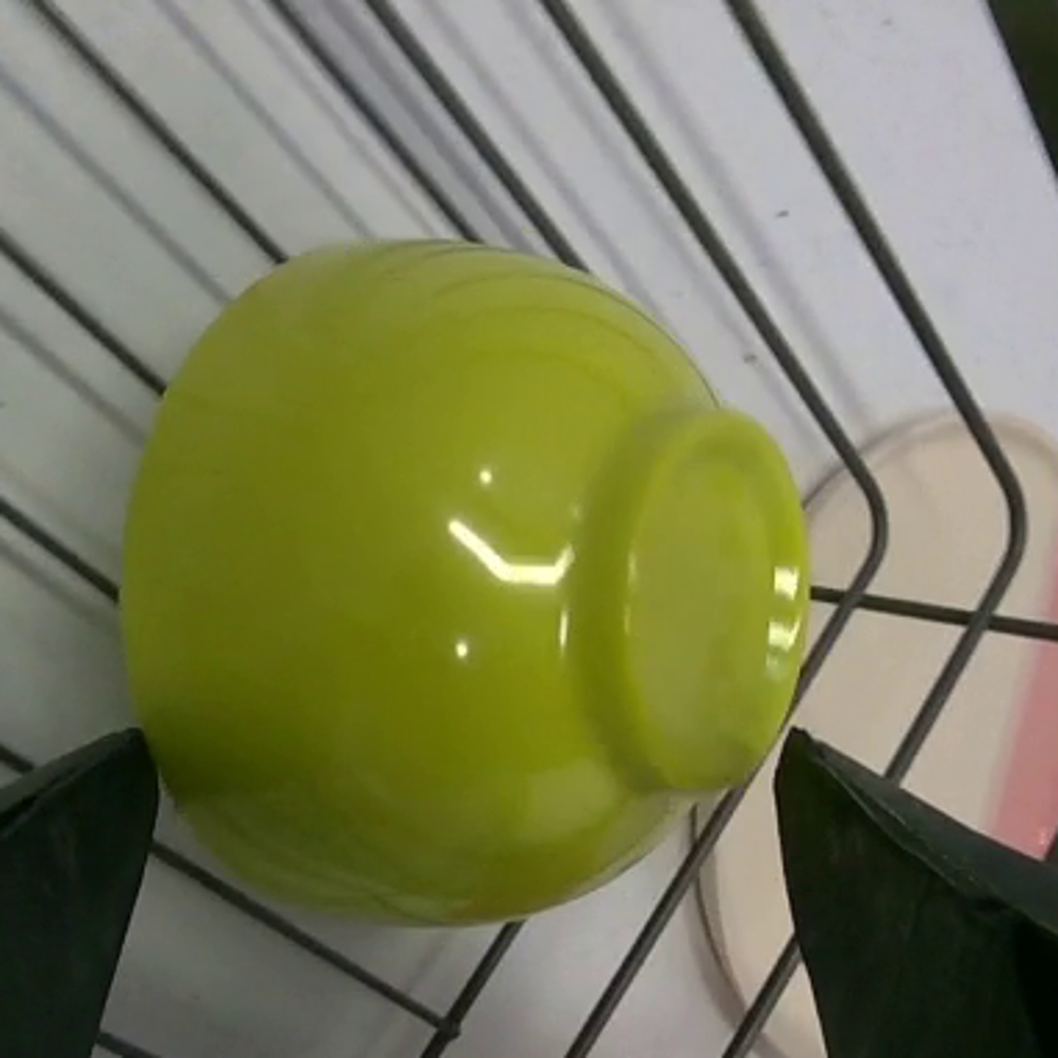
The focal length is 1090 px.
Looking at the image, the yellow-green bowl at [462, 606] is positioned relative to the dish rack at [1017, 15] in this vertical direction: down.
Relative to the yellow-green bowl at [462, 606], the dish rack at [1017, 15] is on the right in the image.
